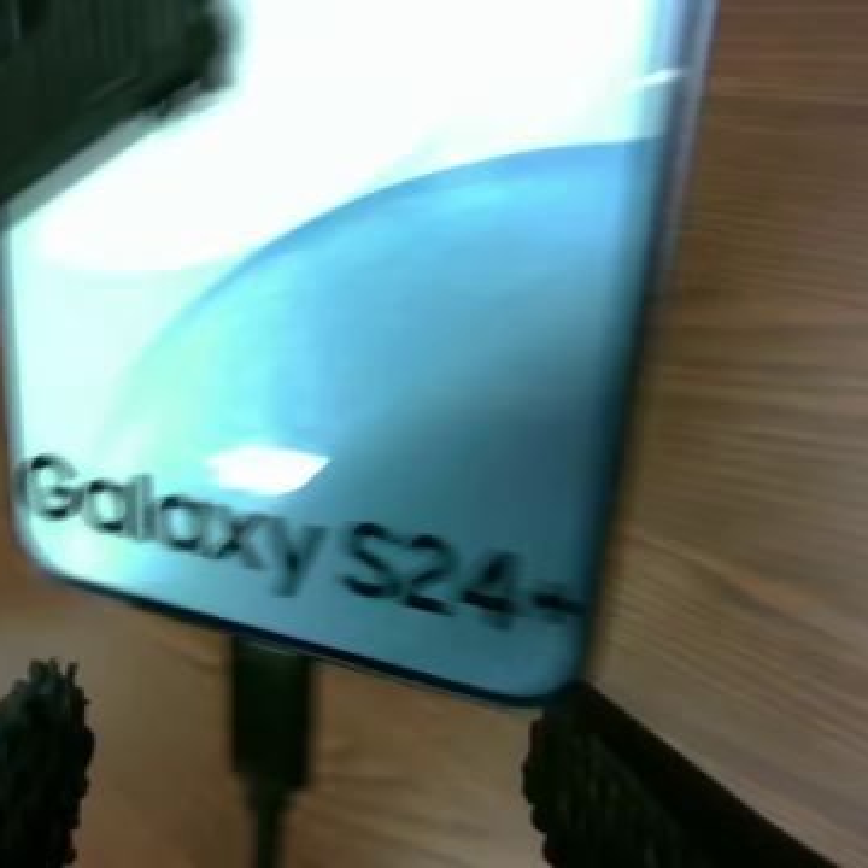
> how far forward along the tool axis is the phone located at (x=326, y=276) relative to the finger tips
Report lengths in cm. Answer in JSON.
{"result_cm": 0.9}
